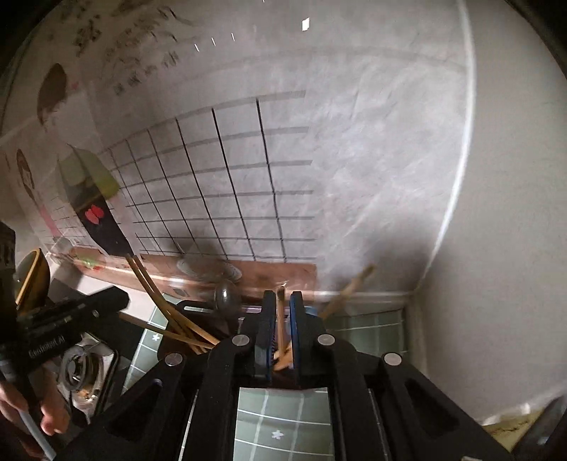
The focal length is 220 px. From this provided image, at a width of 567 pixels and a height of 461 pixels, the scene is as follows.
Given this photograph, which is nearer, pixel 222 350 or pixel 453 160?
pixel 222 350

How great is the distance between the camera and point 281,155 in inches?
7.14

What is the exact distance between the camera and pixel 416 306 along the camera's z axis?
0.846 feet

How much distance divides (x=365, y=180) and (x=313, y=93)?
89 mm

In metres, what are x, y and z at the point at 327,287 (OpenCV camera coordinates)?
(0.063, 0.065, 0.294)

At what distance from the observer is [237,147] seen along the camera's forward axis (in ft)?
0.60

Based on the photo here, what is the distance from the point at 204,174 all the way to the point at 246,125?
0.231 feet

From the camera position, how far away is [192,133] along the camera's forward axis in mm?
177

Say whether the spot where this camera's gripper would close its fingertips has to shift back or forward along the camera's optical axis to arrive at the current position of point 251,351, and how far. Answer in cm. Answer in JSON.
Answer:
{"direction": "back", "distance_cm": 5.5}

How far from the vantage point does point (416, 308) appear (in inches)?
10.02

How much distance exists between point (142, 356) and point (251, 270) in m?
0.27

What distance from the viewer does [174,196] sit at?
0.23 meters

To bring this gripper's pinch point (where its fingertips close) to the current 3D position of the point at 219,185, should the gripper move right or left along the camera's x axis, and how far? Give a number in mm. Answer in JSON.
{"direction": "left", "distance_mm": 66}

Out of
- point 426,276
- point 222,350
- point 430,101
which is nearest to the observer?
point 222,350

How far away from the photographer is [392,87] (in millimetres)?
121

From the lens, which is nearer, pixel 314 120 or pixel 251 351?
pixel 251 351

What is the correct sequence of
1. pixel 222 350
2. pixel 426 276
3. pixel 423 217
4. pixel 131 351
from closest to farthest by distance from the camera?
pixel 222 350 → pixel 423 217 → pixel 426 276 → pixel 131 351

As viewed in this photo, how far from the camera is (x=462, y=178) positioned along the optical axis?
0.482 ft

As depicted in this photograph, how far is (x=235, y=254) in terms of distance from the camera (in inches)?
11.16

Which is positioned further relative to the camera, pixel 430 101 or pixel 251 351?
pixel 430 101

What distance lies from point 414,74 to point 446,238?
16.9 centimetres

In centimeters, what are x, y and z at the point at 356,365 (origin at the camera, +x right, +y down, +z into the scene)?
(2.5, 4.3, 6.3)

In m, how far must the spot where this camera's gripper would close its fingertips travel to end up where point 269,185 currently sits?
0.12

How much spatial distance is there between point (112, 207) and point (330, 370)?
36.6cm

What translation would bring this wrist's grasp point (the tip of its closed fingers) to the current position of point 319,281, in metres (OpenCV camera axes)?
(0.048, 0.018, 0.159)

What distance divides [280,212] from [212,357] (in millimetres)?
174

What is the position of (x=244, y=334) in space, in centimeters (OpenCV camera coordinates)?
(-1.5, 3.8, 8.2)
